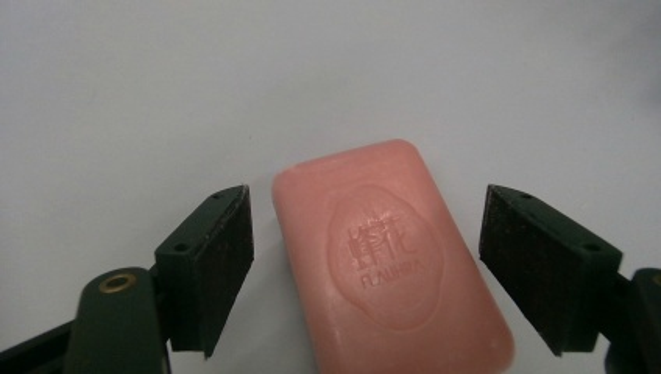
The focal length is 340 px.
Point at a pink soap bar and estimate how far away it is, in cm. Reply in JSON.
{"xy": [402, 315], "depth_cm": 8.8}
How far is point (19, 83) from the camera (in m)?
0.16
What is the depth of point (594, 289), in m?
0.06
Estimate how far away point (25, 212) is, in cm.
13.2
